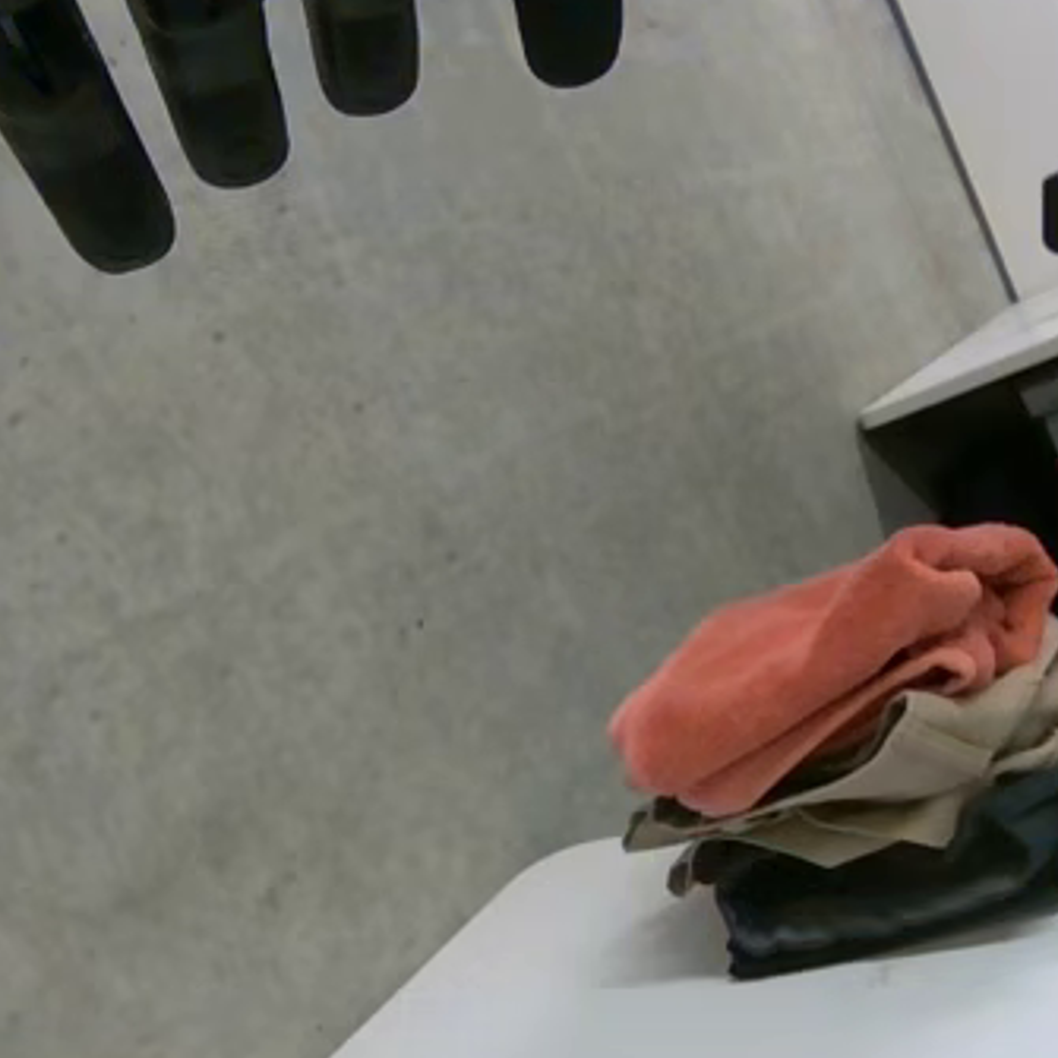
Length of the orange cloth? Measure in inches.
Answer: 9.4 inches
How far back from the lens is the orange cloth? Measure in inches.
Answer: 23.1 inches
